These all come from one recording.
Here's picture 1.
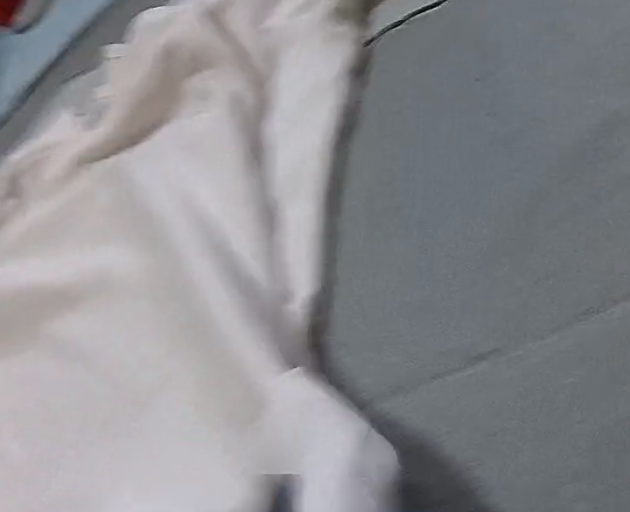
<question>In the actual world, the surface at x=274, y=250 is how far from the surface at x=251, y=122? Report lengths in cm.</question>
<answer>9.0 centimetres</answer>
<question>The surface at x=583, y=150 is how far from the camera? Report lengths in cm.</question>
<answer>21.2 centimetres</answer>
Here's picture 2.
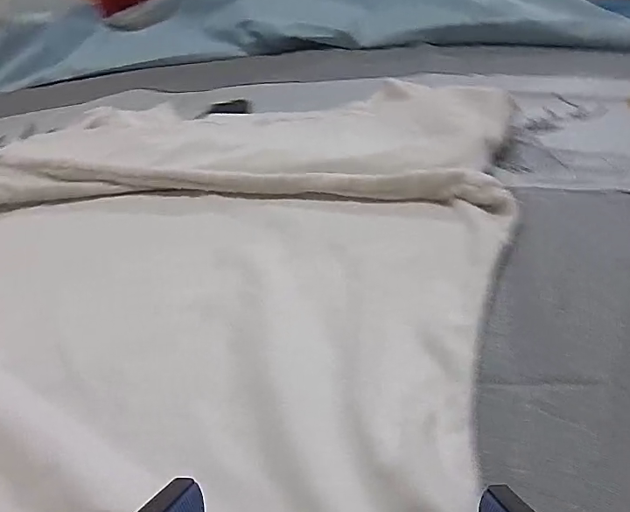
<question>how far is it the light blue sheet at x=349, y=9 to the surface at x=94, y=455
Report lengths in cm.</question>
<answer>80.5 centimetres</answer>
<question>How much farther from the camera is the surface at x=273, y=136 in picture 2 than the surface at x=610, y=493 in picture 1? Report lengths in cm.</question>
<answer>39.7 centimetres</answer>
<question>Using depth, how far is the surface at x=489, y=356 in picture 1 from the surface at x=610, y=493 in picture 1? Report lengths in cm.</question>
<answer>6.1 centimetres</answer>
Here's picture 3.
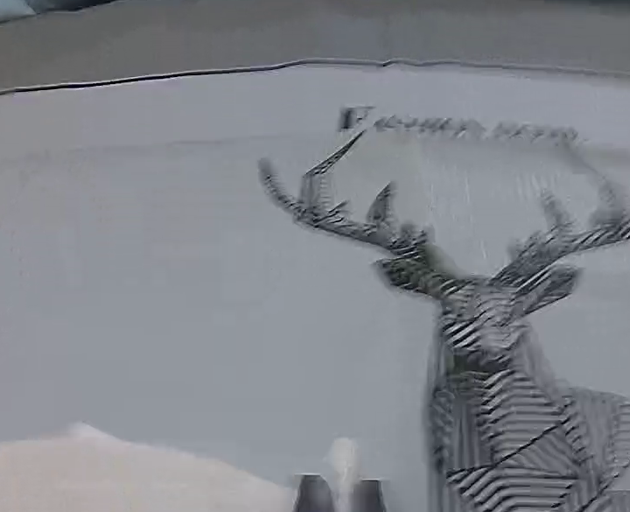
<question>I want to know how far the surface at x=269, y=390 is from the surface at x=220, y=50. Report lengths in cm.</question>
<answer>28.3 centimetres</answer>
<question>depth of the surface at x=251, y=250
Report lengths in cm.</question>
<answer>26.6 centimetres</answer>
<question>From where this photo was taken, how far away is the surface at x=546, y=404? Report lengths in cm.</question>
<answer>19.9 centimetres</answer>
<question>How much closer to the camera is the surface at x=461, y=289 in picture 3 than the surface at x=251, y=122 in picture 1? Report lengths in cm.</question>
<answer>9.8 centimetres</answer>
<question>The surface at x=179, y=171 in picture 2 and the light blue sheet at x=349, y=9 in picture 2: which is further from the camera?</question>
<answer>The light blue sheet at x=349, y=9 in picture 2</answer>
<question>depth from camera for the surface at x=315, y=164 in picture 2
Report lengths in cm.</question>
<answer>48.8 centimetres</answer>
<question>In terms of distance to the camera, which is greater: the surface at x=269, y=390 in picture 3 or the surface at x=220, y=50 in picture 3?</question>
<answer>The surface at x=220, y=50 in picture 3</answer>
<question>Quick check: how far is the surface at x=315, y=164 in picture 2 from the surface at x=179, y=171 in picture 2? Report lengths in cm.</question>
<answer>10.7 centimetres</answer>
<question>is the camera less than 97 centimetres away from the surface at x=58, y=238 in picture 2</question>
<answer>Yes</answer>
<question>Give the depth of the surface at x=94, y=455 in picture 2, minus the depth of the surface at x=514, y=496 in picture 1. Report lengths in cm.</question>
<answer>10.0 centimetres</answer>
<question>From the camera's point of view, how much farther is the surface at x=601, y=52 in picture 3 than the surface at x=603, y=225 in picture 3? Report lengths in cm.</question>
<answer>13.5 centimetres</answer>
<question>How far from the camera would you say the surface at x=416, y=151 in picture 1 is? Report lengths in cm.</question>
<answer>26.8 centimetres</answer>
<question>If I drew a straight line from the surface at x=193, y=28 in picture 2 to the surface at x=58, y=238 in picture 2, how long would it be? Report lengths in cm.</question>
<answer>64.0 centimetres</answer>
